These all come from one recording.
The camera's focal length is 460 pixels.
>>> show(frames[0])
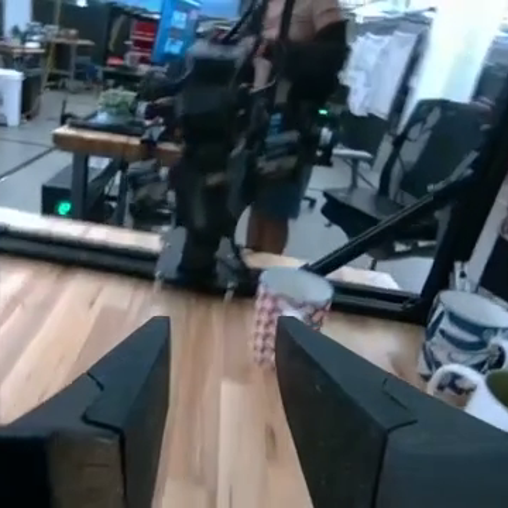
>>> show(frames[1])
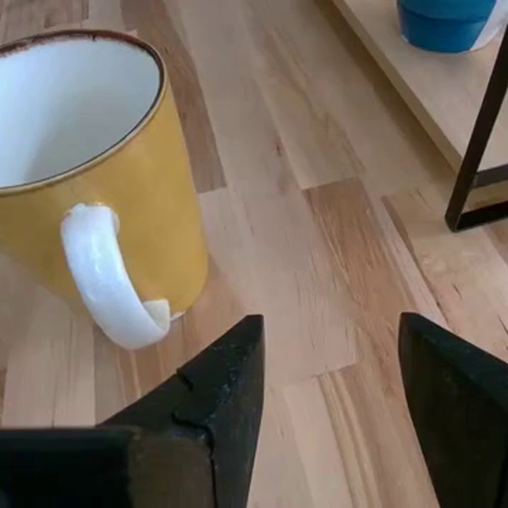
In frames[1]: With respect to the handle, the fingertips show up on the right side of the frame.
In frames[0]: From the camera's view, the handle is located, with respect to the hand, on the right.
